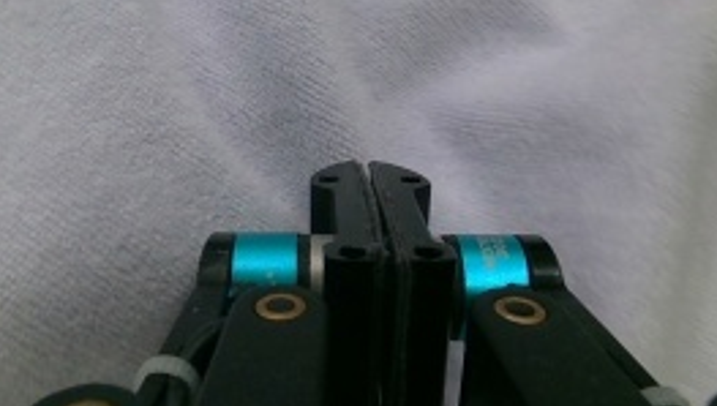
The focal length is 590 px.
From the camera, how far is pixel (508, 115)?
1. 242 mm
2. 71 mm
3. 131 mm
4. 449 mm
3
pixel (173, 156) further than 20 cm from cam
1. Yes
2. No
2
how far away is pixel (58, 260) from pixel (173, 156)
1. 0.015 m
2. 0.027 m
2
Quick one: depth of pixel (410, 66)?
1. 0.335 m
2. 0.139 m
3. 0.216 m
2
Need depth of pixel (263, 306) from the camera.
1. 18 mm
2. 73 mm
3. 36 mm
2
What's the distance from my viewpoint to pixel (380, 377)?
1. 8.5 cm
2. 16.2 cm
1
